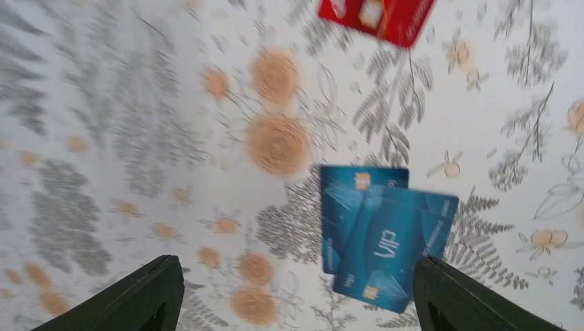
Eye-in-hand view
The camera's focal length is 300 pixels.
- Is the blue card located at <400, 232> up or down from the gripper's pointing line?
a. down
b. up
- a. down
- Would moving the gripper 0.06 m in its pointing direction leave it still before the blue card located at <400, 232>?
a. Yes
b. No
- a. Yes
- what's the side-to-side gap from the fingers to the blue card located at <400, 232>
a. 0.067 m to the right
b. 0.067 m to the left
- a. 0.067 m to the right
